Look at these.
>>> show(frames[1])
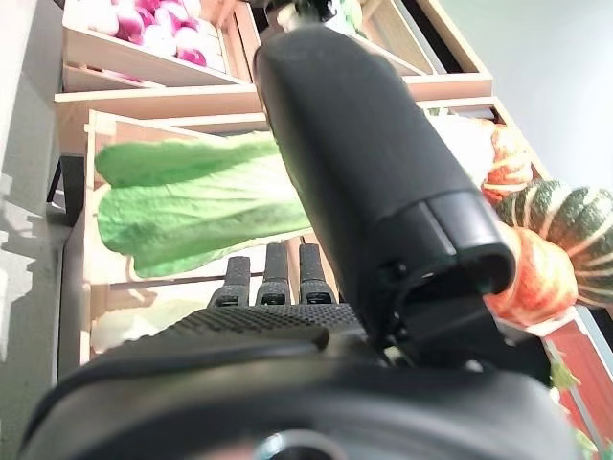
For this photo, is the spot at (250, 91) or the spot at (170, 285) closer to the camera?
spot at (170, 285)
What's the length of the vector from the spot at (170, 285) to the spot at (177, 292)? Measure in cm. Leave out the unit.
1.8
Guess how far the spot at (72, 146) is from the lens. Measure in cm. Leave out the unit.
52.4
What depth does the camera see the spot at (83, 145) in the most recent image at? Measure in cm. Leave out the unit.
52.7
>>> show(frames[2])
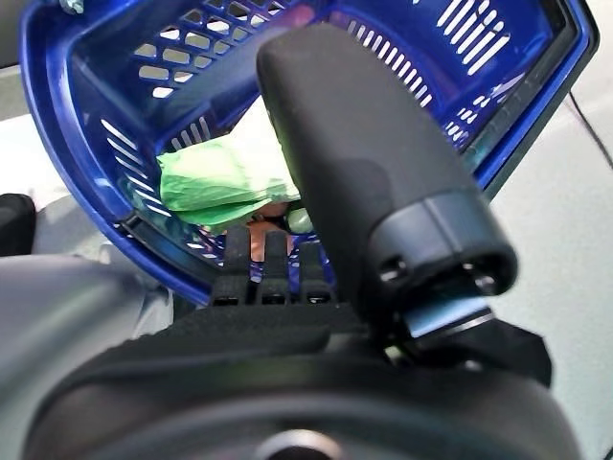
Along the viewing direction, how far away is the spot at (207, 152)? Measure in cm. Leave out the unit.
34.2
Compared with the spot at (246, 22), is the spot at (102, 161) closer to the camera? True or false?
True.
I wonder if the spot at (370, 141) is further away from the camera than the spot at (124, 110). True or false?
False.
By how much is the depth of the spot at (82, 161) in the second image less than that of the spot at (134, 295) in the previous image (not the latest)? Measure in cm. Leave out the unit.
24.6
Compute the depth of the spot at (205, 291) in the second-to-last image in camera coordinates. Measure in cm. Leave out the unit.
50.1
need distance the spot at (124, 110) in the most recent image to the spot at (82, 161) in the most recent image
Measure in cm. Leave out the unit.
12.0
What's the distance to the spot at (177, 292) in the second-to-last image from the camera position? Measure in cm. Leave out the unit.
47.5
